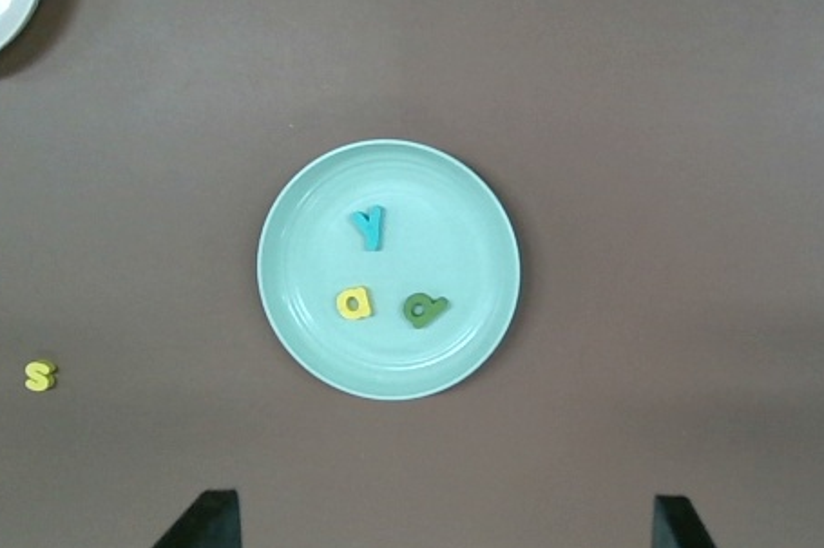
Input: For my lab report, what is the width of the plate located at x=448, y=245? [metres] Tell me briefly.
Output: Roughly 0.198 meters.
